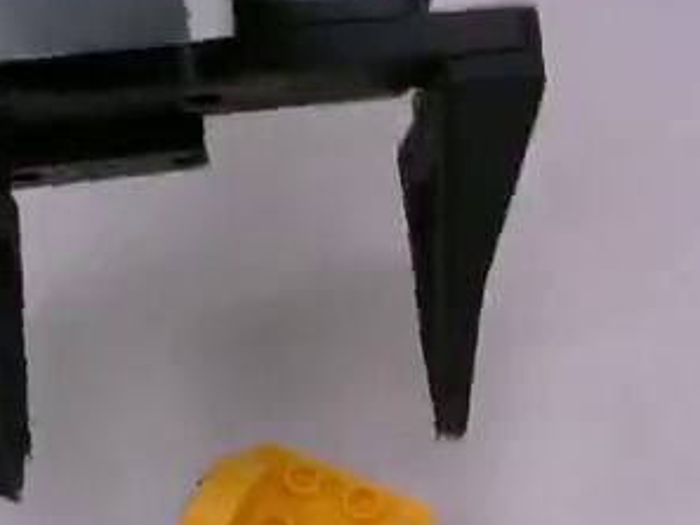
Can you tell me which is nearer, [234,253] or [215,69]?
[215,69]

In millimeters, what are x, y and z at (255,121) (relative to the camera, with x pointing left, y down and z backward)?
(36, -53, -355)

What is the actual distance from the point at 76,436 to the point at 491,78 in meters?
0.15

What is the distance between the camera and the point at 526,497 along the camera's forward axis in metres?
0.25

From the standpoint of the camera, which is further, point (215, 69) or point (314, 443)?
point (314, 443)

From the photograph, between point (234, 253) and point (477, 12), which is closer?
point (477, 12)

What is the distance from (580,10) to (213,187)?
18.7 centimetres

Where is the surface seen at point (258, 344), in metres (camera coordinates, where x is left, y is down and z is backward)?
(0.028, 0.025, -0.281)

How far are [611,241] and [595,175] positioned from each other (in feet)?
0.11

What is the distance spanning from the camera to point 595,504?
0.807 ft

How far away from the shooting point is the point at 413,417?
10.40 inches

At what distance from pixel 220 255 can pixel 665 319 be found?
14.4 centimetres

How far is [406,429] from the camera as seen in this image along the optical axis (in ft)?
0.86

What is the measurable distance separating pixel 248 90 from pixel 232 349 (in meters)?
0.12

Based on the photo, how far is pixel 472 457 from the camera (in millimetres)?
256

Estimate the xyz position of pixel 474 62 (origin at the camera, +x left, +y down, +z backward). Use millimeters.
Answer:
(-23, -37, -178)

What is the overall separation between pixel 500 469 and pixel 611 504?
0.101ft

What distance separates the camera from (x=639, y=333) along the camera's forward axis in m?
0.29

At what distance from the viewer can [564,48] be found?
392 mm

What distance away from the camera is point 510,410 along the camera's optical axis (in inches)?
10.51

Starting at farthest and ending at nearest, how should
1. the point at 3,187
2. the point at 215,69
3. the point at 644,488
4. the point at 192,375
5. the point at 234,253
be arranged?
the point at 234,253, the point at 192,375, the point at 644,488, the point at 3,187, the point at 215,69

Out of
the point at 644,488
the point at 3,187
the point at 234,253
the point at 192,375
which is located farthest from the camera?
the point at 234,253

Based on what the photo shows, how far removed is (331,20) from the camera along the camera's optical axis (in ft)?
0.58
